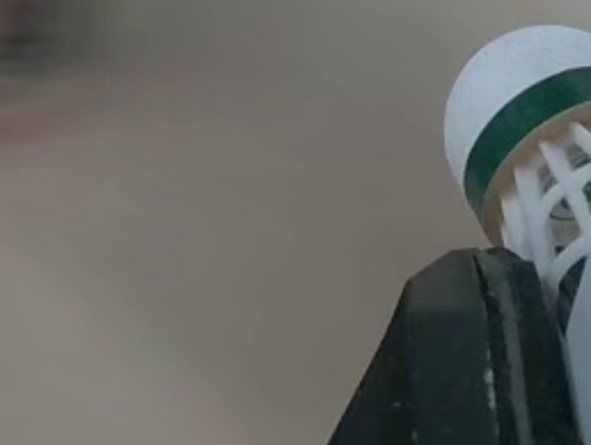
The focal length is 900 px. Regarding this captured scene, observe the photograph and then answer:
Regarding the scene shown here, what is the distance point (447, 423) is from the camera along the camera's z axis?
0.062 metres

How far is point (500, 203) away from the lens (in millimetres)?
97

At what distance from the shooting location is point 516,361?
0.216ft

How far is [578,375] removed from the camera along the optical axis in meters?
0.067

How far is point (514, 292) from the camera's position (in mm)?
72

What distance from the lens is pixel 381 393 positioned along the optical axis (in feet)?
0.228

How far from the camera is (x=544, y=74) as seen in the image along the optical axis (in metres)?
0.099
